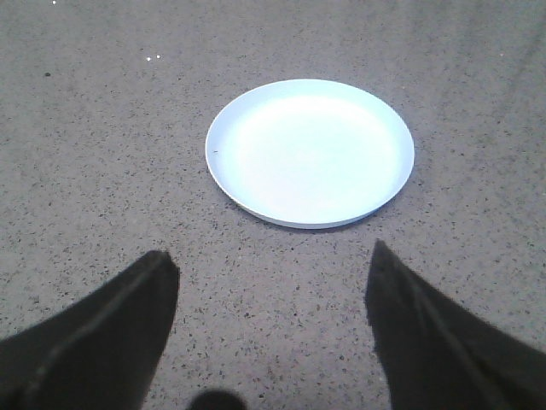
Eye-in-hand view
1. Can you tell if the spot at (452, 231) is more than 700mm away from the camera?
no
2. Can you tell if the spot at (206, 272) is more than 460mm away from the camera?
no
3. Can you tell if the spot at (456, 346) is more than 30mm away from the camera?
yes
4. Can you tell if the spot at (485, 367) is more than 30mm away from the camera?
yes
5. Can you tell if the spot at (49, 149) is more than 900mm away from the camera?
no
6. Can you tell if the spot at (527, 380) is more than 95mm away from the camera?
no
7. Estimate the distance from the camera to the spot at (275, 266).
313mm
8. Next, the distance between the spot at (275, 266) and the spot at (527, 380).
254mm
